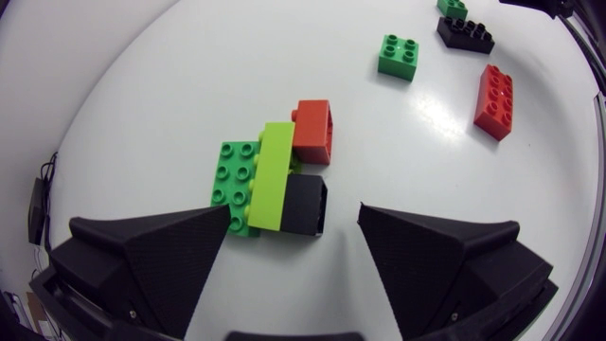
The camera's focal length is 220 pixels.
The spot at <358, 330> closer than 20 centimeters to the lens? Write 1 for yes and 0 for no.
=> 1
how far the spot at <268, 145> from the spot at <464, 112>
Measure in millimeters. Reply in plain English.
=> The spot at <268, 145> and the spot at <464, 112> are 156 millimeters apart.
